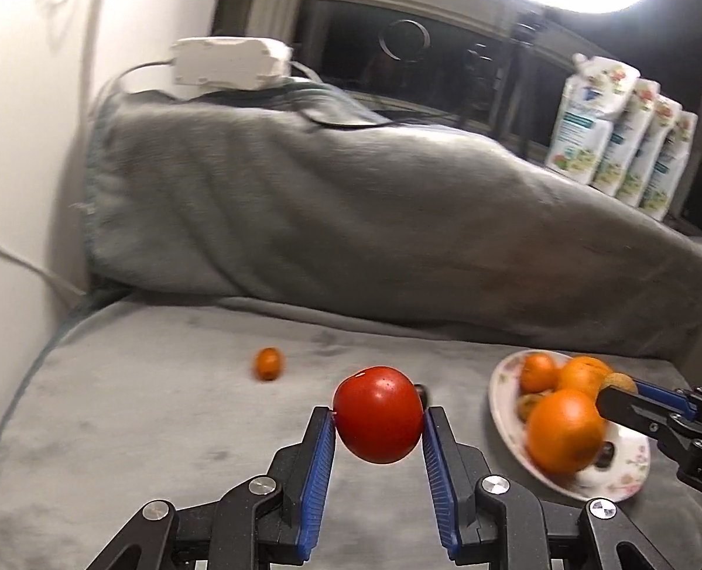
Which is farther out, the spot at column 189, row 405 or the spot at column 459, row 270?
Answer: The spot at column 459, row 270 lies farther out.
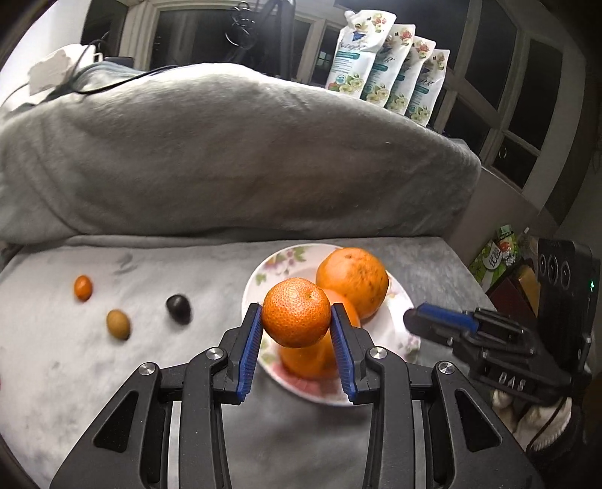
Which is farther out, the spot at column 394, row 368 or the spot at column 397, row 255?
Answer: The spot at column 397, row 255 lies farther out.
